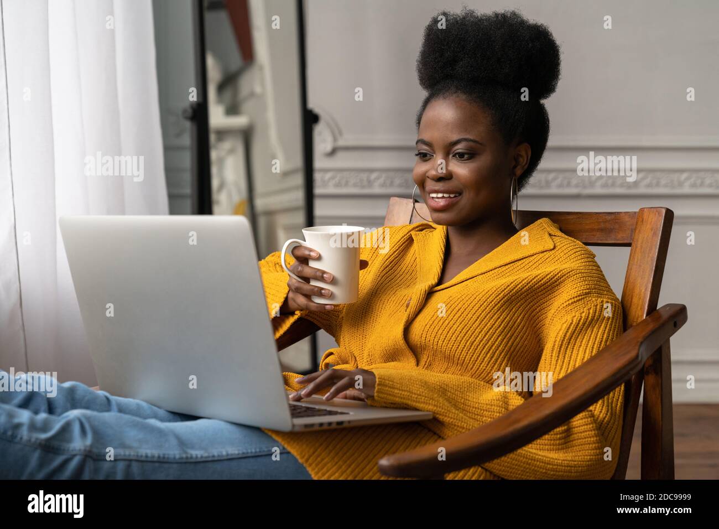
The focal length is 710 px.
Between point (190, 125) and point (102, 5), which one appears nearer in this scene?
point (102, 5)

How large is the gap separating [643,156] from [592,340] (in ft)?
5.60

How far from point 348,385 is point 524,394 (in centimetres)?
31

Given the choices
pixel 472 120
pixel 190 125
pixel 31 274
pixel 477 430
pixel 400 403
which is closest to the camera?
pixel 477 430

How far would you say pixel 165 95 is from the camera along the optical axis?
259 centimetres

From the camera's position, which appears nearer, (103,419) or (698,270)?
(103,419)

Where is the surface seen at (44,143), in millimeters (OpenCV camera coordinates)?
(-751, -288, 1684)

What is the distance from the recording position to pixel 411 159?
8.38ft

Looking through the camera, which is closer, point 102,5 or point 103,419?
point 103,419

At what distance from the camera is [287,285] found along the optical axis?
125 cm

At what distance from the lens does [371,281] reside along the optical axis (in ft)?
4.32

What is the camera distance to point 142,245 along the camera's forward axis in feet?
2.90

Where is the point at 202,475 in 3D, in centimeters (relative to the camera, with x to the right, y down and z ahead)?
(-20, 26, 88)

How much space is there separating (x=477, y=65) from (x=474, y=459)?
73 centimetres

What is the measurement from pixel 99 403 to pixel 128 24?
4.26ft

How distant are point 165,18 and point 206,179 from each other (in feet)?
2.63

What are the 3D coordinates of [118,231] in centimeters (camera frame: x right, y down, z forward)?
(-31, -4, 91)

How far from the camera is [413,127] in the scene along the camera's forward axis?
2.56 m

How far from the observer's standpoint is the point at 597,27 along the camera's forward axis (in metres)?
2.47

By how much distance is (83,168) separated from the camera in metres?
1.81

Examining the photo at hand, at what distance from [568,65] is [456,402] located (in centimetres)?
184

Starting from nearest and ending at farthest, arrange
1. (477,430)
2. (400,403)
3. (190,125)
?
(477,430) < (400,403) < (190,125)

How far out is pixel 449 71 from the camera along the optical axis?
127 centimetres
